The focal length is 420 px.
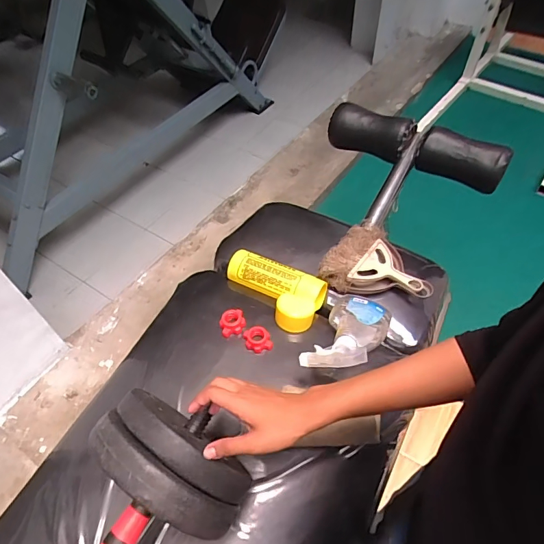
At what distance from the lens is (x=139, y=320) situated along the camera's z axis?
57.48 inches

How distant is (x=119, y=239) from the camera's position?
6.684 ft

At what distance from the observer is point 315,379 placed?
641mm

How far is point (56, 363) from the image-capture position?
1.33 metres

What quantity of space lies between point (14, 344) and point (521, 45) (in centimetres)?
247.9

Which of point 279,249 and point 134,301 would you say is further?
point 134,301

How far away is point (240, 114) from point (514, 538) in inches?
98.70

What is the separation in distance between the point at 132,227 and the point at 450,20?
189.3 centimetres

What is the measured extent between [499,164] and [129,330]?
3.939 ft

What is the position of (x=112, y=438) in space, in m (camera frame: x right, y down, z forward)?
(-0.169, 0.176, 0.443)

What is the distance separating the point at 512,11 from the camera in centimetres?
174.6

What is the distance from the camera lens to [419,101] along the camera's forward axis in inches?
80.47

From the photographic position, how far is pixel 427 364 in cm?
43.9

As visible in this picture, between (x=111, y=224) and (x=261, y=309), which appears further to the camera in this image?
(x=111, y=224)

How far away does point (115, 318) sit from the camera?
1.44 m

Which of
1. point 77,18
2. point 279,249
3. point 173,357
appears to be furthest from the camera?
point 77,18

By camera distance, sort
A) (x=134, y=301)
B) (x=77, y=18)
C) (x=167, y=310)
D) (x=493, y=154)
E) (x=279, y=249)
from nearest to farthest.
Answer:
(x=167, y=310)
(x=279, y=249)
(x=493, y=154)
(x=134, y=301)
(x=77, y=18)

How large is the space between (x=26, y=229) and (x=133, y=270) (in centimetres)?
46.2

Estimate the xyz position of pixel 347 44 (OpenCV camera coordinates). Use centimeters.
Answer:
(45.9, -138.1, 254.5)

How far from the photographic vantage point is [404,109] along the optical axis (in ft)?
6.76

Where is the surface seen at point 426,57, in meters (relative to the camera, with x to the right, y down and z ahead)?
(0.765, -1.060, 2.078)

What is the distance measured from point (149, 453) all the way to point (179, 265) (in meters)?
1.18

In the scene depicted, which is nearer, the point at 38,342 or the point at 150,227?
the point at 38,342
